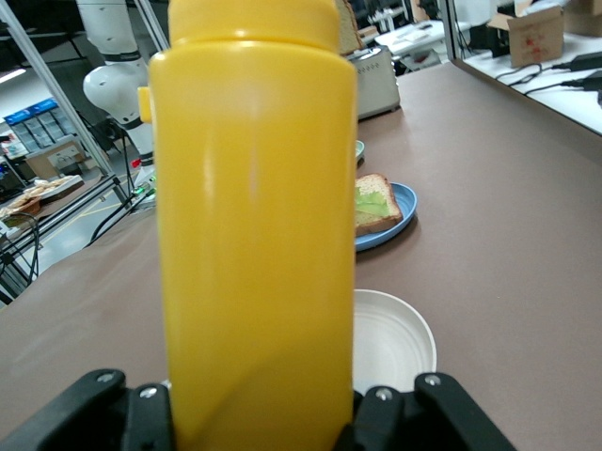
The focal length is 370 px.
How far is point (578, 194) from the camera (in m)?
0.48
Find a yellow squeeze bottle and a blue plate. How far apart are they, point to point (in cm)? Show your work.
Yellow squeeze bottle: pixel (249, 98), depth ≈ 7.1 cm
Blue plate: pixel (406, 197), depth ≈ 59.1 cm
Offset in the image plane ≈ 18.0 cm
Depth offset = 59.1 - 7.1 = 52.0 cm
Distance = √(offset in the image plane² + depth offset²) = √(18.0² + 52.0²) = 55.0 cm
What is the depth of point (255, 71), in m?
0.07
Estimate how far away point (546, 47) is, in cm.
104.0
